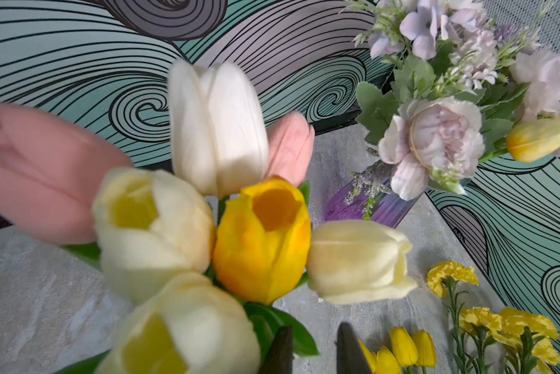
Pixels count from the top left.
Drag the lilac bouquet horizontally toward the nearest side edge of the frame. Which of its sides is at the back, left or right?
left
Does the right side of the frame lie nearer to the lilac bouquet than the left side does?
yes
